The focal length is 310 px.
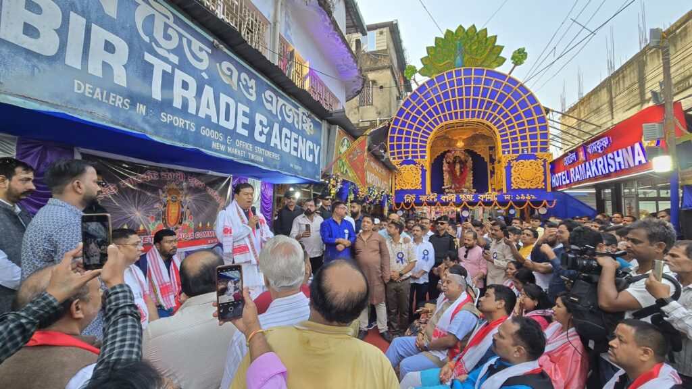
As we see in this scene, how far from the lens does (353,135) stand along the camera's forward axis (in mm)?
7676

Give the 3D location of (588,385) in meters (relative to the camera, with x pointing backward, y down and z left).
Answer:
(-2.31, 1.42, -1.80)

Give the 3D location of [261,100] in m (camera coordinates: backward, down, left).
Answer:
(-4.05, -1.23, 1.09)

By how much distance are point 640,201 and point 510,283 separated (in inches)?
385

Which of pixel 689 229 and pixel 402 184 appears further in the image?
pixel 402 184

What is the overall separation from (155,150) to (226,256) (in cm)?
122

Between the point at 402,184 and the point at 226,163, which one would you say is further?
the point at 402,184

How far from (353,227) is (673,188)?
664 centimetres

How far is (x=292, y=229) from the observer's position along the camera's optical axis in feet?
15.8

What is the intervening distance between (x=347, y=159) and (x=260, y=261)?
558 cm

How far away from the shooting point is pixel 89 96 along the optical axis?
6.88ft

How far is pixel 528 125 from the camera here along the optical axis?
13789mm

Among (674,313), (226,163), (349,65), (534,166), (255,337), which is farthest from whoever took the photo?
(534,166)

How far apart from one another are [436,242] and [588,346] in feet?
11.8

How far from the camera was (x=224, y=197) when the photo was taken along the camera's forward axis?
4305 millimetres

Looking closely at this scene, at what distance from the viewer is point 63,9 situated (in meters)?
1.99

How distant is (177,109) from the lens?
2.82 metres

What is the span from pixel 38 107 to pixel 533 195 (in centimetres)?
1485

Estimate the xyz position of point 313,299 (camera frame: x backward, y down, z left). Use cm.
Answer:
(-118, 40, 12)

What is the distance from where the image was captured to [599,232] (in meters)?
2.70

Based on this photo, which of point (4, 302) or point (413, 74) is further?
point (413, 74)

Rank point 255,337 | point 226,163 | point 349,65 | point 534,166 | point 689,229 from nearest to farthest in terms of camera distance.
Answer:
point 255,337
point 226,163
point 689,229
point 349,65
point 534,166

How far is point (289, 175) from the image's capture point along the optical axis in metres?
4.49
